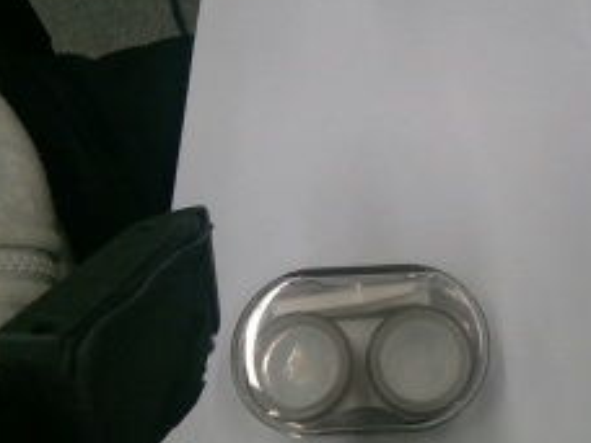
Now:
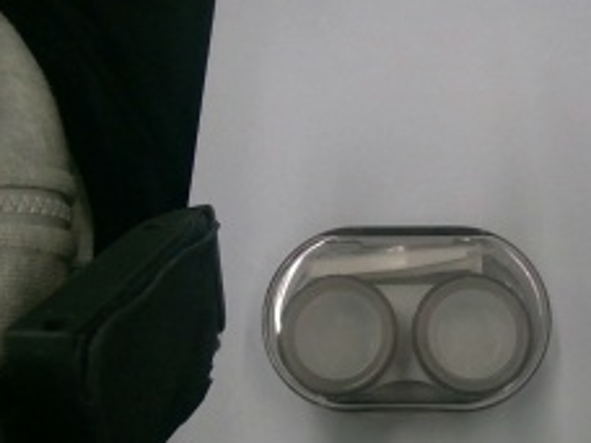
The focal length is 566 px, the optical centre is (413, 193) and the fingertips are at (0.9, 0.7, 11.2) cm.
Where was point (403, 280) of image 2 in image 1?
[359, 314]
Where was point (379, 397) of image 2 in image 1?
[337, 422]
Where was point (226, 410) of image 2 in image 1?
out of view
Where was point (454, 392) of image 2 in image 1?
[405, 414]
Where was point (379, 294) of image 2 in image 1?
[337, 327]
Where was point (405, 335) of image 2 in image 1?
[360, 364]
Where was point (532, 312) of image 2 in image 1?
[473, 338]
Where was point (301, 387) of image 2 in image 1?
[268, 416]
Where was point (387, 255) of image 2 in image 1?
[344, 292]
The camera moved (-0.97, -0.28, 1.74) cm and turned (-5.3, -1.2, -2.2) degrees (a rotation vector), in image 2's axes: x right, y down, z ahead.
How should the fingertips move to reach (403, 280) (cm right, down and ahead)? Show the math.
Same point in image 1: (359, 314)
Lens distortion: small
With the camera's turn undone = (359, 314) rotated by (5.3, 1.2, 2.2) degrees = (368, 258)
Parallax in x = 368 - 403 = -35 px
Pixels from centre = 368 - 413 = -45 px
Depth = (focal length · move right - pixels from centre · move ahead) / parallax = (566 · (-0.97) - (-45) · 1.74) / (-35) = (-549.02 - (-78.3)) / (-35) = -470.72 / (-35) = 13.4 cm
Right of the camera = (x - centre x) · depth / focal length = (403 - 413) · 13.4 / 566 = -0.2 cm
Down from the camera = (y - centre y) · depth / focal length = (280 - 193) · 13.4 / 566 = 2.1 cm
Offset = (right, down, depth) - fingertips = (-0.2, 2.1, 13.4) - (0.9, 0.7, 11.2) = (-1.1, 1.4, 2.2) cm
Would the fingertips close on that exact spot? no
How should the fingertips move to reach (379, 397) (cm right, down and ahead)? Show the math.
Same point in image 1: (337, 422)
Lens distortion: small
With the camera's turn undone = (337, 422) rotated by (5.3, 1.2, 2.2) degrees = (344, 360)
Parallax in y = 360 - 397 = -37 px
Pixels from centre = 360 - 193 = 167 px
Depth = (focal length · move down - pixels from centre · move ahead) / parallax = (566 · (-0.28) - 167 · 1.74) / (-37) = (-158.48 - 290.58) / (-37) = -449.06 / (-37) = 12.1 cm
Right of the camera = (x - centre x) · depth / focal length = (379 - 413) · 12.1 / 566 = -0.7 cm
Down from the camera = (y - centre y) · depth / focal length = (397 - 193) · 12.1 / 566 = 4.4 cm
Offset = (right, down, depth) - fingertips = (-0.7, 4.4, 12.1) - (0.9, 0.7, 11.2) = (-1.6, 3.7, 0.9) cm
Would the fingertips close on that exact spot? no
